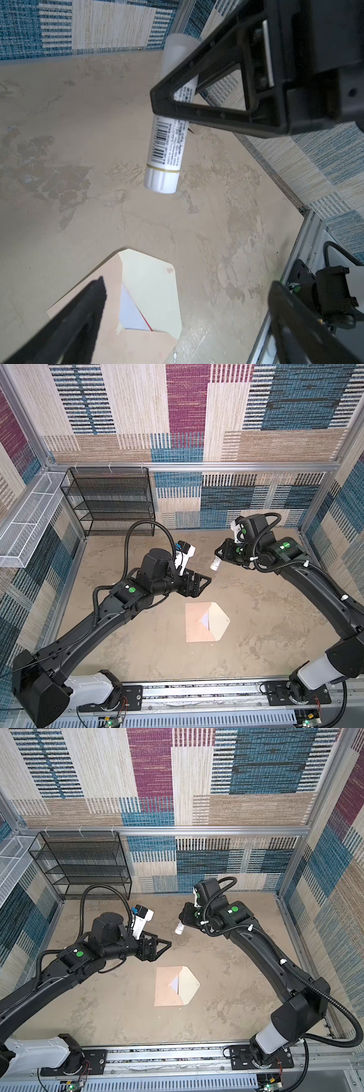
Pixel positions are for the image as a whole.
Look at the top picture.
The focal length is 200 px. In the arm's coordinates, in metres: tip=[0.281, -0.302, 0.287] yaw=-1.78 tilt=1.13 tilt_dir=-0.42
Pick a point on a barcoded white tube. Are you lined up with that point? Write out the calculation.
Barcoded white tube: at (161, 164)
Going straight down, the gripper lands at: (104, 321)
Error right in the image ≈ -0.012 m (as if seen from straight overhead; perspective puts the point's pixel right of the landing spot)
Error up in the image ≈ 0.075 m
Image right, in the arm's axes = (cos(yaw), sin(yaw)) = (cos(-1.78), sin(-1.78)) = (-0.208, -0.978)
Image up, in the arm's axes = (-sin(yaw), cos(yaw)) = (0.978, -0.208)
Move = error right × image right + error up × image up = -0.012 × (-0.208, -0.978) + 0.075 × (0.978, -0.208) = (0.076, -0.004) m
New position = tip + move = (0.281, -0.302) + (0.076, -0.004) = (0.357, -0.306) m
Length of the move = √(0.076² + (-0.004)²) = 0.076 m
Lined up (within 0.02 m)? 0.076 ≥ 0.02, so no
